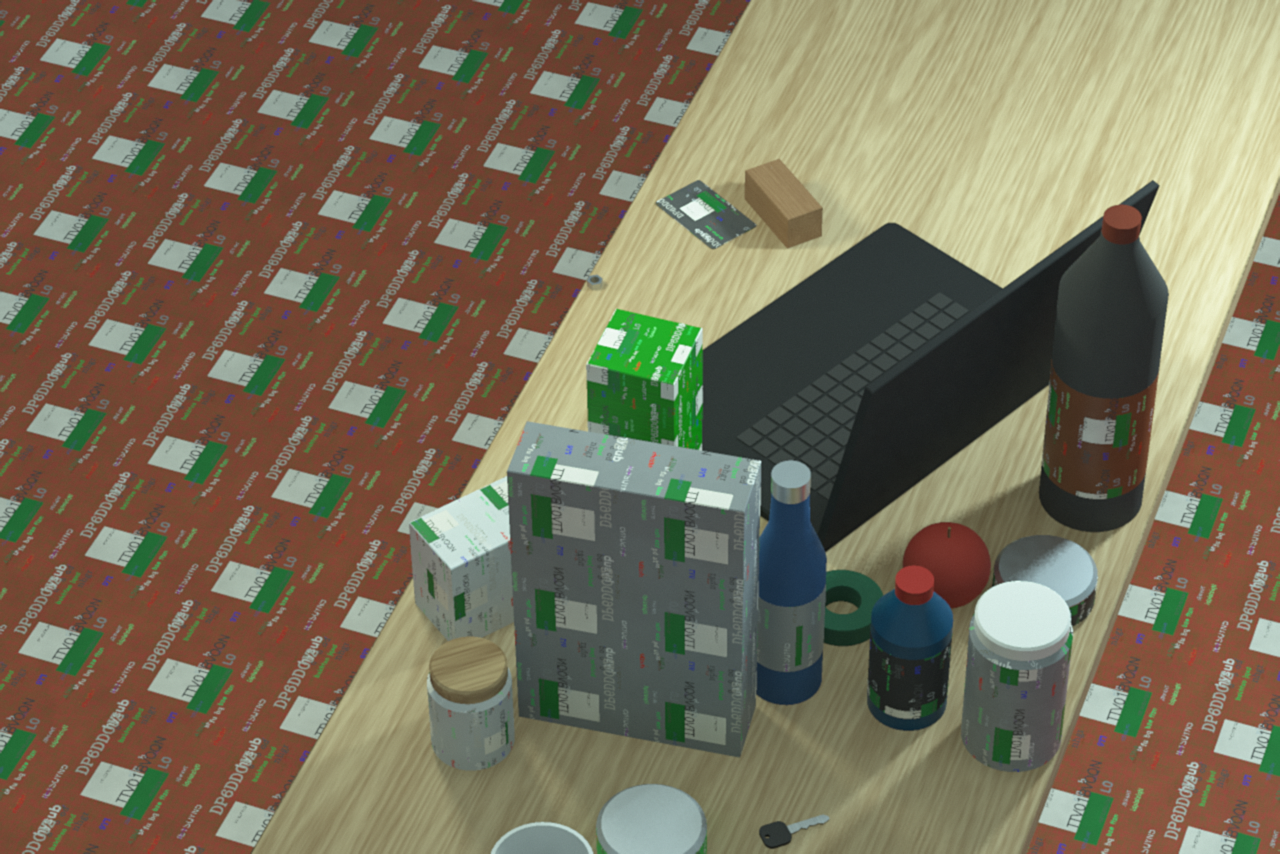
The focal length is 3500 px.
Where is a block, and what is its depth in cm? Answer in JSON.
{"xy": [783, 203], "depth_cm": 320.1}
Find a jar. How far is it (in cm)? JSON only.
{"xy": [470, 704], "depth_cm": 270.7}
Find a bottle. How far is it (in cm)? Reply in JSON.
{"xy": [909, 653], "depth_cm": 272.4}
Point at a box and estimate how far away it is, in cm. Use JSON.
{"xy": [635, 587], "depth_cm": 266.2}
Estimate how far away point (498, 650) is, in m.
2.73
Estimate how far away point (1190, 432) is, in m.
3.93
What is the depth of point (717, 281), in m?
3.18
